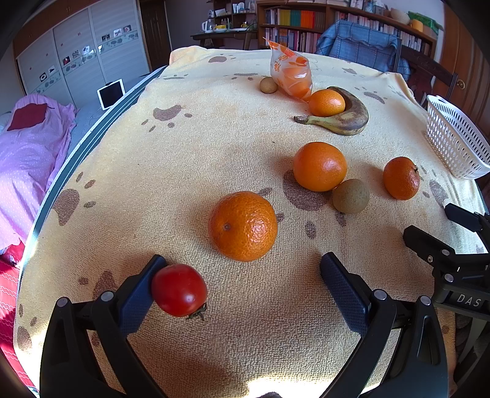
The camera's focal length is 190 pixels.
(1) To set a sponge in the opposite half of the image from the spotted banana, should the robot put it in the left or right half?
Solution: left
(2) A person stands across from the camera looking straight at it. To that person, is the mandarin located at (x=400, y=178) on the right or left side of the bagged orange located at (x=291, y=76)?
Solution: left
(3) In the camera image, which way does the gripper travel when it goes straight from the small red tomato located at (x=179, y=290) over to the spotted banana: right or left?
Solution: right
(4) If the arm carries something sideways from the large orange located at (x=243, y=225) to the mandarin located at (x=400, y=178), which direction does it move across the picture, left or right?
Solution: right
(5) Would nudging the camera leftward bring the brown kiwi-like fruit located at (x=351, y=196) closer to the middle of the view?
Solution: no
(6) The brown kiwi-like fruit located at (x=351, y=196) would end up on which side, right or left, if the picture were turned through 180°?
Solution: left
